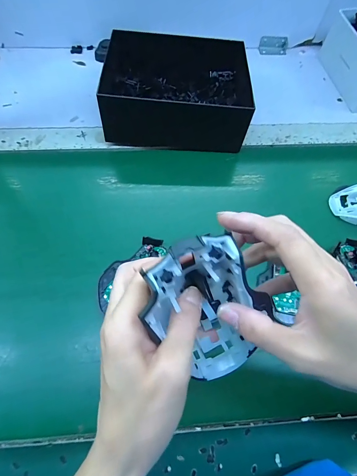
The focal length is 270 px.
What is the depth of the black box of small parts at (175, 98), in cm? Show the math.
Endpoints: (97, 91), (252, 91)
True span ~ 27.2 cm
Span in pixels = 252 - 97 = 155 px
Depth = focal length * true span / span in pixels = 270 * 27.2 / 155 = 47.4 cm
